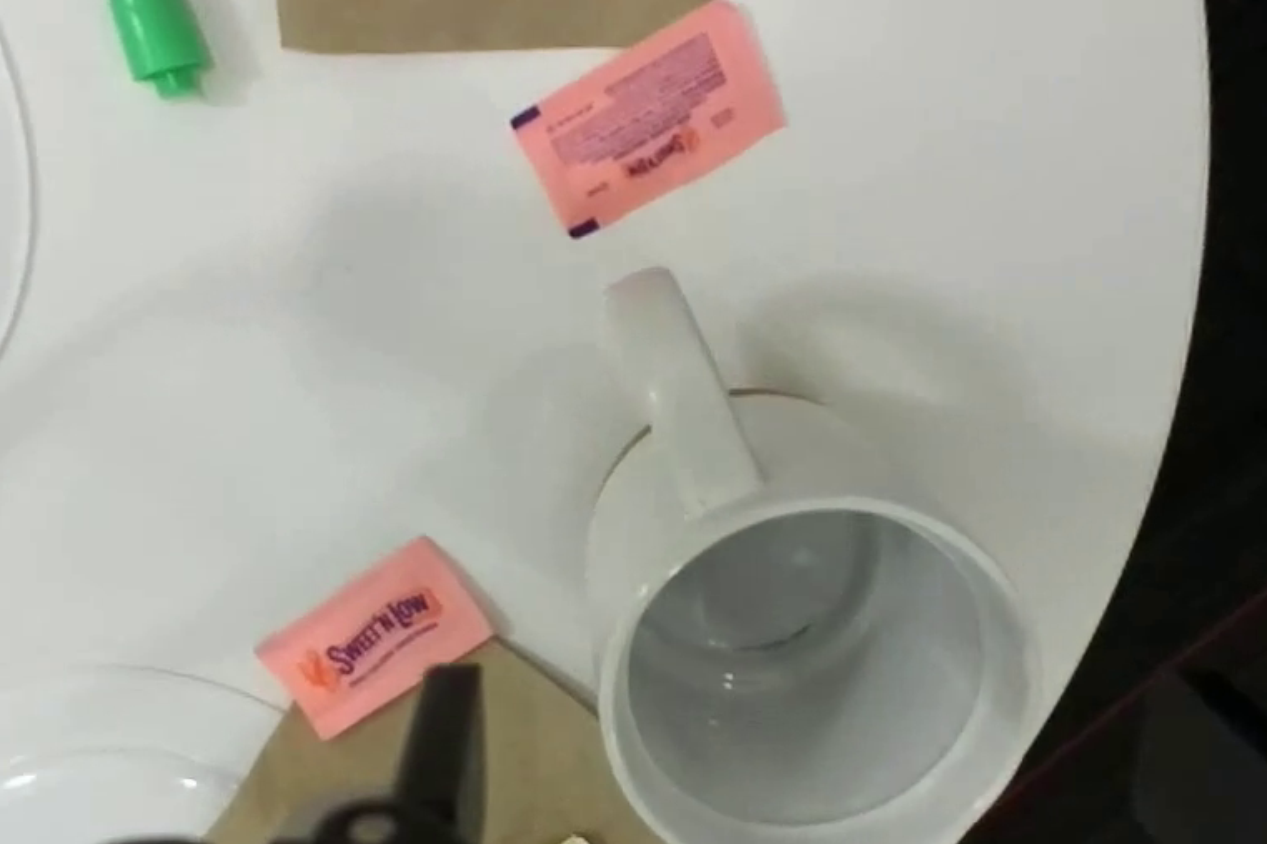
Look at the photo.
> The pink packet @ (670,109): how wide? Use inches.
1.4 inches
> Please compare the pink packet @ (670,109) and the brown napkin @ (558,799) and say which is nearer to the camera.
the pink packet
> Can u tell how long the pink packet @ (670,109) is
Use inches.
2.5 inches
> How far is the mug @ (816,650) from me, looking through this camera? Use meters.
0.336 meters
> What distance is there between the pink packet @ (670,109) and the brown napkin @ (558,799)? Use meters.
0.202 meters
